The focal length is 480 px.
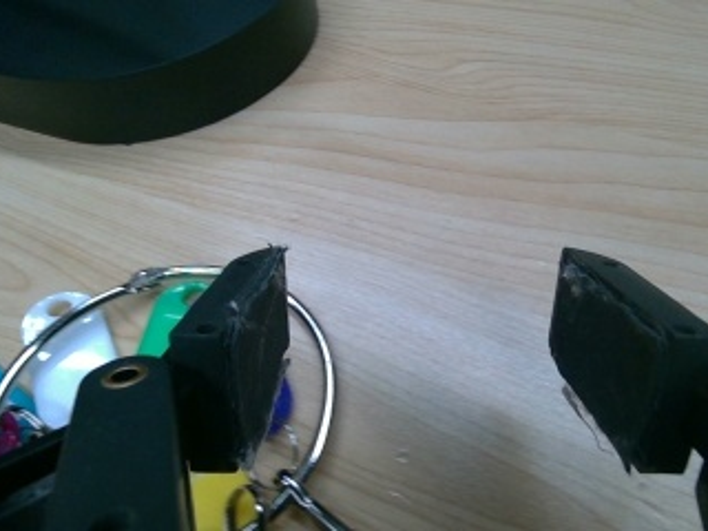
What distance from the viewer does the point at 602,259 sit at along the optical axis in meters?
0.089

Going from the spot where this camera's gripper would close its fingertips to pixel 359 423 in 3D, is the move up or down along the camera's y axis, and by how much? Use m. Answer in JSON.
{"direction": "down", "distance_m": 0.035}

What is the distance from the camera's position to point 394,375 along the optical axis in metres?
0.133

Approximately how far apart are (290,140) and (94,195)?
3.00 inches

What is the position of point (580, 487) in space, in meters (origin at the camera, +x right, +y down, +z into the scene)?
(0.054, 0.053, 0.112)

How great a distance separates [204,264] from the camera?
0.161 metres

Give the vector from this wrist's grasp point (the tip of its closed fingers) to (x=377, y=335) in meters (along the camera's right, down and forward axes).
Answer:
(-0.009, 0.014, 0.028)

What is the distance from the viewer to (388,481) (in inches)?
4.65

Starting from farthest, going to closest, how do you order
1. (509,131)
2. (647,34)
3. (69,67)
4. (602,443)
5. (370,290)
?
1. (69,67)
2. (647,34)
3. (509,131)
4. (370,290)
5. (602,443)

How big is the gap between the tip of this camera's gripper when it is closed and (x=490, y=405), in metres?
0.039

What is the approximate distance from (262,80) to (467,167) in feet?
0.305

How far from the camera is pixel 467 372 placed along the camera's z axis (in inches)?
5.14

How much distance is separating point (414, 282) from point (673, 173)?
10.0cm

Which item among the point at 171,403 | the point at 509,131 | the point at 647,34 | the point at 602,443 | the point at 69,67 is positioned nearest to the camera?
the point at 171,403

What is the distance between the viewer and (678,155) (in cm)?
16.4

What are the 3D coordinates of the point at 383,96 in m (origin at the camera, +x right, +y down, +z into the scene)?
(0.013, -0.070, 0.198)

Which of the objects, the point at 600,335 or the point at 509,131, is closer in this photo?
the point at 600,335

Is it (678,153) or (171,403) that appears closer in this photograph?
(171,403)

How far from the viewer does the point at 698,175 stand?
6.23 inches

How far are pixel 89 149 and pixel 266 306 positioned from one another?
15.6cm

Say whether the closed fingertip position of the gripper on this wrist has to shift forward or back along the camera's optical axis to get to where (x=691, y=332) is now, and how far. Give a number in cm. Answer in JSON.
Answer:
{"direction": "back", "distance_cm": 4.7}

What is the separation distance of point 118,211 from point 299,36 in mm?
105

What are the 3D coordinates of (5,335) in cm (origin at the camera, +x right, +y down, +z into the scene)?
(-10.8, 2.2, 15.5)

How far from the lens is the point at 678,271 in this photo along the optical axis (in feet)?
0.458

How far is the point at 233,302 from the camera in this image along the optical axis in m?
0.078

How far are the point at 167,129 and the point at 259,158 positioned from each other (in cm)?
4.1

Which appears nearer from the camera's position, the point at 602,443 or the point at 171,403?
the point at 171,403
